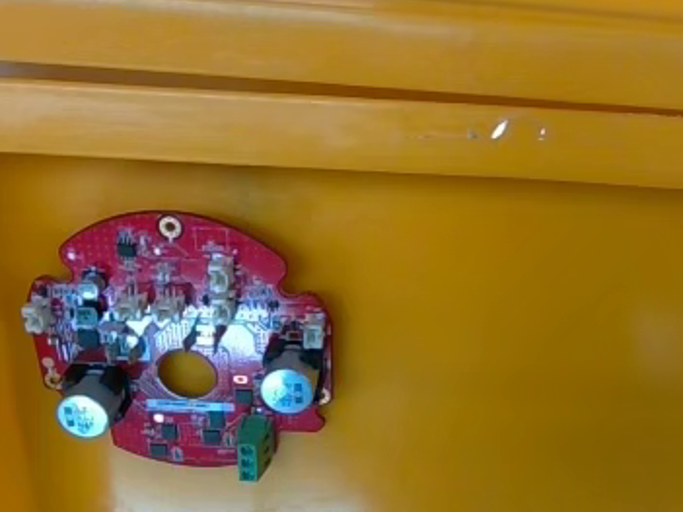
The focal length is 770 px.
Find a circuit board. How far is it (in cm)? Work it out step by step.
Position in the image: (127, 294)
Edges: (34, 339), (329, 339)
Span in the image = 329 - 34 = 295 px
Real span: about 9.0 cm
Depth = focal length * real span / span in the image = 770 * 9.0 / 295 = 23.5 cm
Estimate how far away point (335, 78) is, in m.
0.16
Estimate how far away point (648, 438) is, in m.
0.26
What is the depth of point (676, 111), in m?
0.16
